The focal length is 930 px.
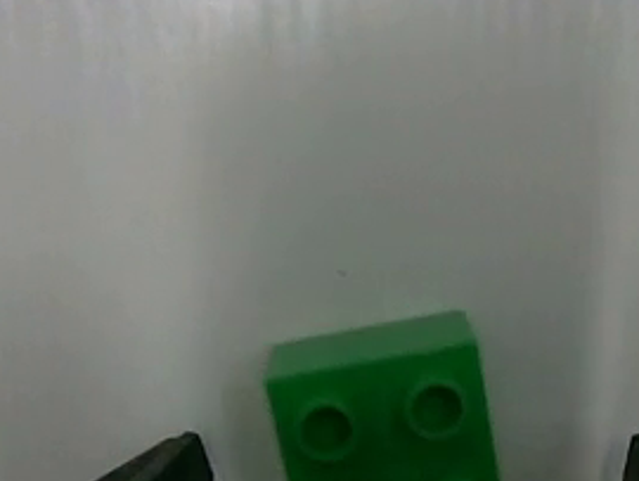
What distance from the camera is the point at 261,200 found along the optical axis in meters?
0.147

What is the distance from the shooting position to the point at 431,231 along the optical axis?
0.147 meters

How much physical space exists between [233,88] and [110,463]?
2.49 inches

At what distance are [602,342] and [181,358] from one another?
69mm

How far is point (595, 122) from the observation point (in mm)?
143

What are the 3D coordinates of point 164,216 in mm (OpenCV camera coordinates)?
(-23, -3, 148)

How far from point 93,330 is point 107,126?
0.103 feet

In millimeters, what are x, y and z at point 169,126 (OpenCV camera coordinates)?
(-22, -17, 146)

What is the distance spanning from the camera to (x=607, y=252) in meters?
0.146

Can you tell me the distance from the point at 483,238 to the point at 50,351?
70 millimetres

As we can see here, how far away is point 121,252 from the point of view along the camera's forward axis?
149 millimetres

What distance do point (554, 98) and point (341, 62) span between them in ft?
0.108

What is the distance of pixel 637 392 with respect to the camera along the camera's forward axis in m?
0.150

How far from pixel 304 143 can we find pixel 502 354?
0.152 feet

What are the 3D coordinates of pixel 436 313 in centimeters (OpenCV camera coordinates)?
(1.9, 1.2, 14.8)

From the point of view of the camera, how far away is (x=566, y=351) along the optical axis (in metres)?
0.149

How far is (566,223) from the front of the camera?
0.146 m

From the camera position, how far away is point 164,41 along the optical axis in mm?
144
